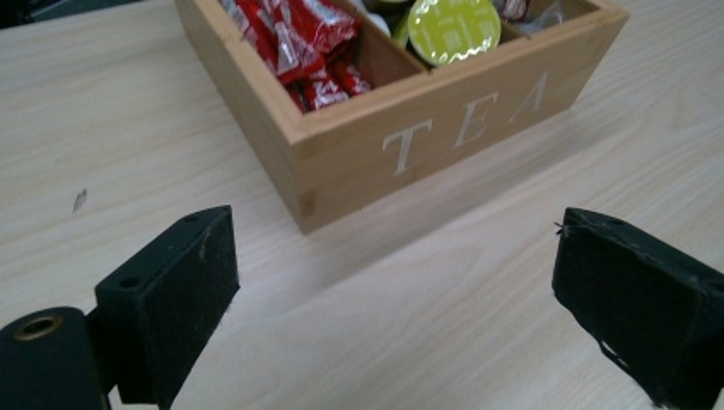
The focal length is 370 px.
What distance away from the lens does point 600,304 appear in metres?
0.08

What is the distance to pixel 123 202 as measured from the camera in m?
0.22

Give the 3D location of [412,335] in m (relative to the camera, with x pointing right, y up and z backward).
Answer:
(0.025, -0.065, -0.183)

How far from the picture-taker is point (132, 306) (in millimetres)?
60

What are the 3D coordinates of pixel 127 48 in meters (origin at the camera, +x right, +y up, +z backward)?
(-0.196, 0.130, -0.306)

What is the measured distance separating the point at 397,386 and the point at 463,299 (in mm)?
56

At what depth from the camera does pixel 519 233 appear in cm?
21.9

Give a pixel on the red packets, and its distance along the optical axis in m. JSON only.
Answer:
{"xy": [299, 38], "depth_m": 0.182}

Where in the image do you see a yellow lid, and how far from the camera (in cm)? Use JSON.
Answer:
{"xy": [453, 28], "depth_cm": 20.9}

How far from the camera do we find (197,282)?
77 millimetres

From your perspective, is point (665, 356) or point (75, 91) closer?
point (665, 356)

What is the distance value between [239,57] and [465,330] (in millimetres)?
177

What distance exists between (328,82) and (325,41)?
0.03 m

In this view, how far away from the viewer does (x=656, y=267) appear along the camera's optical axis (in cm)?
6.7

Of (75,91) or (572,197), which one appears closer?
(572,197)

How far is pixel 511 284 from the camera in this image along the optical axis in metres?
0.20

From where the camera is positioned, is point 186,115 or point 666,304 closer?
point 666,304

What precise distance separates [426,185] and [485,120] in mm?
53

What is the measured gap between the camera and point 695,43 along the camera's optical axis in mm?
344
